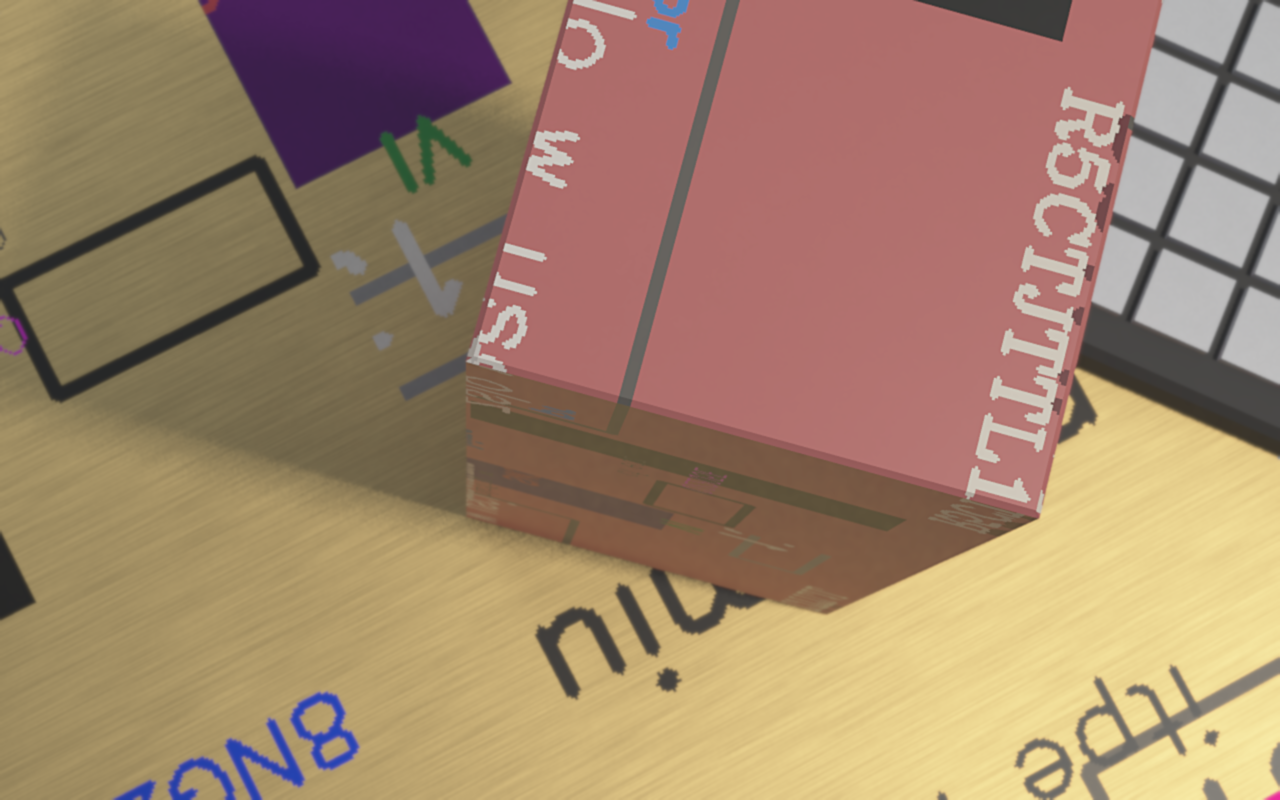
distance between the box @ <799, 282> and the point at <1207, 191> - 20.8 cm
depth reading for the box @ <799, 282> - 31.0 cm
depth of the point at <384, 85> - 50.3 cm
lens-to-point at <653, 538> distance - 44.1 cm
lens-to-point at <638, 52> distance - 31.3 cm
